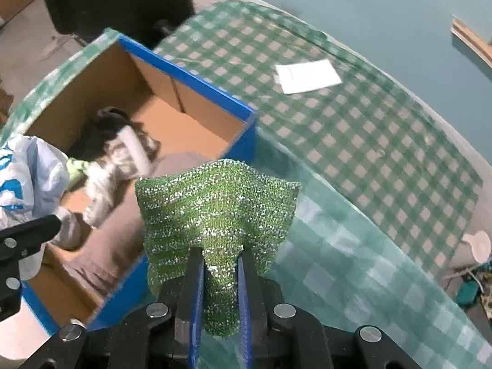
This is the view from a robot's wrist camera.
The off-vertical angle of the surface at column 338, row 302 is 90 degrees.
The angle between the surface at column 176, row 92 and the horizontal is 89 degrees.
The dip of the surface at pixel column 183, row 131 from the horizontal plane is 0 degrees.
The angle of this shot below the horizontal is 72 degrees.
